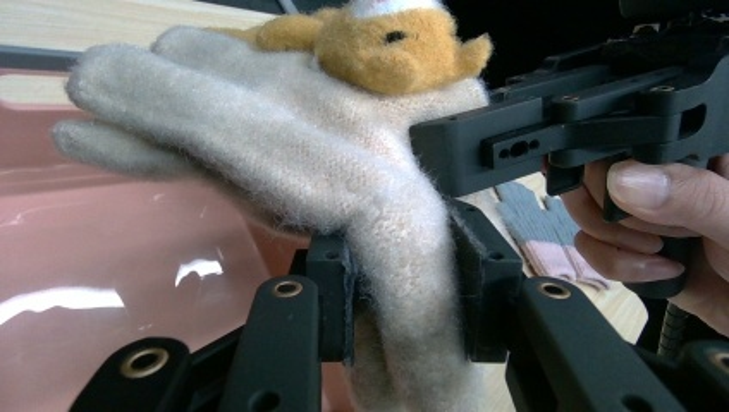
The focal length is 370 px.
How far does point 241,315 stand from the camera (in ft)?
0.84

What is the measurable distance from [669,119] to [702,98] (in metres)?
0.02

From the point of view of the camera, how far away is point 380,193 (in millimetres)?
84

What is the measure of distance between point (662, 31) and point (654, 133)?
0.08m

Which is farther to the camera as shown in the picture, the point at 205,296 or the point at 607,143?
the point at 205,296

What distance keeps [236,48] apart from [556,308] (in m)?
0.10

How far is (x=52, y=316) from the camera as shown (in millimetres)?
203

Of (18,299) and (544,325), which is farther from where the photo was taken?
(18,299)

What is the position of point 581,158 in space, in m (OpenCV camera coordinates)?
(0.067, -0.015, 0.114)

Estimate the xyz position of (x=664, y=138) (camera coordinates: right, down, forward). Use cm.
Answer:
(8.2, -1.9, 10.1)

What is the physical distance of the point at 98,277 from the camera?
0.739 feet

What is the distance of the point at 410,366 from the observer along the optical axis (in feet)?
0.27

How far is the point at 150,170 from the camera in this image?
0.09 metres

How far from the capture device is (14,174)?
22.9 centimetres

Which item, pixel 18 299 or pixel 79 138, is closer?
pixel 79 138

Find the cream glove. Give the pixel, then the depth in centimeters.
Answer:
(284, 146), 8.7 centimeters

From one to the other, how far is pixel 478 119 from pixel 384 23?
43mm

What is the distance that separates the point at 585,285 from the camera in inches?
20.27
